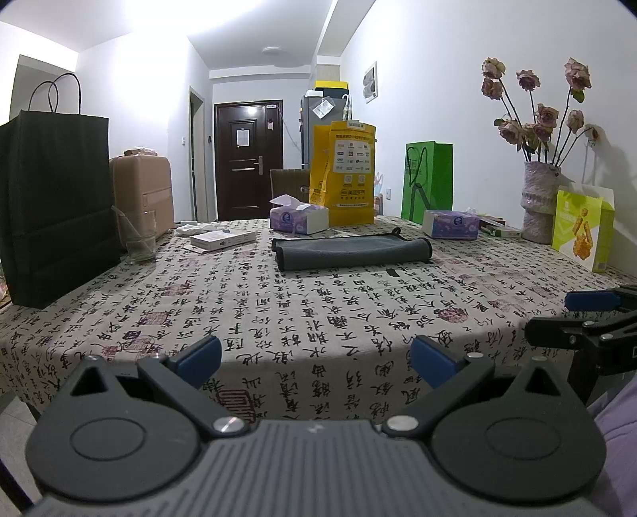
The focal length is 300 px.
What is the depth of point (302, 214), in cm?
73.7
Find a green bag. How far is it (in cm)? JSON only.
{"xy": [428, 189], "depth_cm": 85.3}
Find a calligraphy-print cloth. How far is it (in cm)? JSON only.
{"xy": [315, 343], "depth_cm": 29.2}
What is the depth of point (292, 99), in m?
4.49
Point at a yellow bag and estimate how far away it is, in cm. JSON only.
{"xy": [341, 173], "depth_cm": 79.9}
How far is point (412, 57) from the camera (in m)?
1.51
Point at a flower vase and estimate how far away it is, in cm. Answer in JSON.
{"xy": [542, 178], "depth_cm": 63.8}
